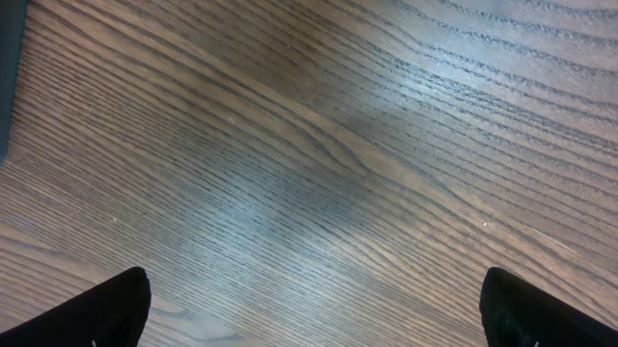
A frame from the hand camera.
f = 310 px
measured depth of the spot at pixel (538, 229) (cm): 17
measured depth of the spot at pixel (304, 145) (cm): 16
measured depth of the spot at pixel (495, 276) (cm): 8
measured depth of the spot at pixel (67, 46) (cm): 16
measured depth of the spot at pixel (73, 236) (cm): 20
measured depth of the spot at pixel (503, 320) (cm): 8
